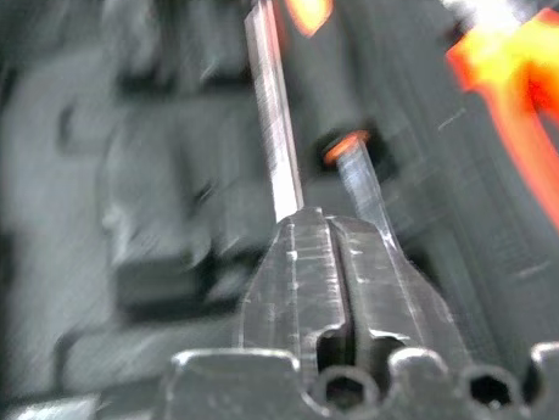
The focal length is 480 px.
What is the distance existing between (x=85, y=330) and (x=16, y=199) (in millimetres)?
46

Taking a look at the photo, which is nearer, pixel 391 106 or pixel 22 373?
pixel 22 373

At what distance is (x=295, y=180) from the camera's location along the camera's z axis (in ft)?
0.43

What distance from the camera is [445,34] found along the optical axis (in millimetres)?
161

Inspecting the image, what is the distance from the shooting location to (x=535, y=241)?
121mm

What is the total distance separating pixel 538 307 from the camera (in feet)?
0.37

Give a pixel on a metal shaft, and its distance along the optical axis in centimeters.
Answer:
(274, 117), 14.4 centimeters

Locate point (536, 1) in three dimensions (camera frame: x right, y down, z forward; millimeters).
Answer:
(94, -76, 173)

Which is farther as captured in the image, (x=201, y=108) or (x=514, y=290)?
(x=201, y=108)

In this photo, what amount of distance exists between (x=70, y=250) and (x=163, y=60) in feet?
0.22

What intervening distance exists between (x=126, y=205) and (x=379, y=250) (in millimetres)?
71

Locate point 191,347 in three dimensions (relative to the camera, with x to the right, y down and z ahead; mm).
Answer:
(-22, 35, 122)

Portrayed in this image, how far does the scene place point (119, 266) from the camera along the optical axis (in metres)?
0.11

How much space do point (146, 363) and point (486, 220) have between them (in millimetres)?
93

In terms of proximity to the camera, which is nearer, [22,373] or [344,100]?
[22,373]

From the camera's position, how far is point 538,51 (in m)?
0.16

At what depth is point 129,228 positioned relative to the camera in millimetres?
119

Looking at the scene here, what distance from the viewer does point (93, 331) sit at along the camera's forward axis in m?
0.12
